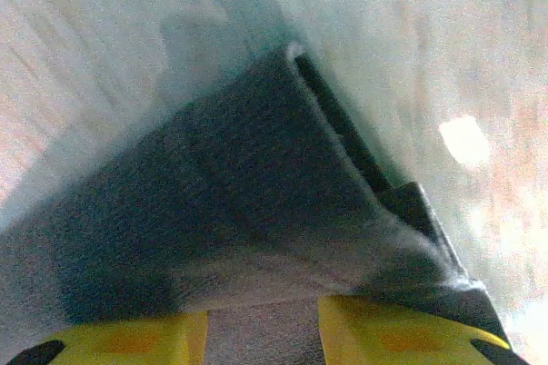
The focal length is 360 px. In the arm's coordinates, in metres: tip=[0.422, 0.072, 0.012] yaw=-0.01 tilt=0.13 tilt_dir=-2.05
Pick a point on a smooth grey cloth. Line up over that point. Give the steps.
Smooth grey cloth: at (242, 212)
Where the gripper would land: (263, 302)
Error right in the image ~ -0.003 m
Error up in the image ~ 0.040 m
Image right, in the arm's axes = (cos(yaw), sin(yaw)) = (cos(-0.01), sin(-0.01)) = (1.000, -0.010)
Image up, in the arm's axes = (-sin(yaw), cos(yaw)) = (0.010, 1.000)
Move = error right * image right + error up * image up = -0.003 * (1.000, -0.010) + 0.040 * (0.010, 1.000) = (-0.003, 0.040) m
New position = tip + move = (0.422, 0.072) + (-0.003, 0.040) = (0.419, 0.112) m
Distance to move = sqrt((-0.003)**2 + 0.040**2) = 0.040 m
Lined up to begin with (within 0.02 m)? 0.040 >= 0.02, so no
